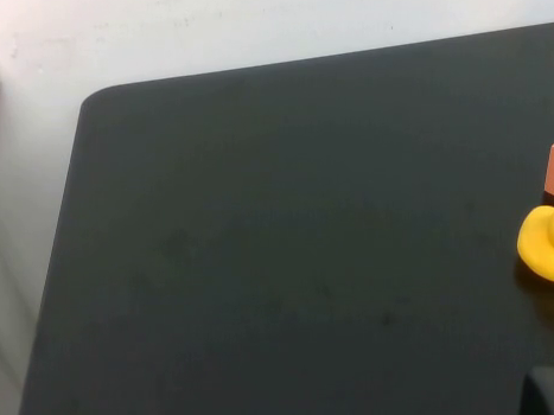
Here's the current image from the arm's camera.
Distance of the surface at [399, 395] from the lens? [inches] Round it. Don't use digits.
Fifteen inches.

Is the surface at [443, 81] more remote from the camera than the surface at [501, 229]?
Yes.

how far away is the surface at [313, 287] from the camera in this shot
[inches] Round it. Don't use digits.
Seventeen inches.

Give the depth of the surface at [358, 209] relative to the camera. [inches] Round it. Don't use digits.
Nineteen inches.

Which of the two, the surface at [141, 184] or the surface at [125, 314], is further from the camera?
The surface at [141, 184].

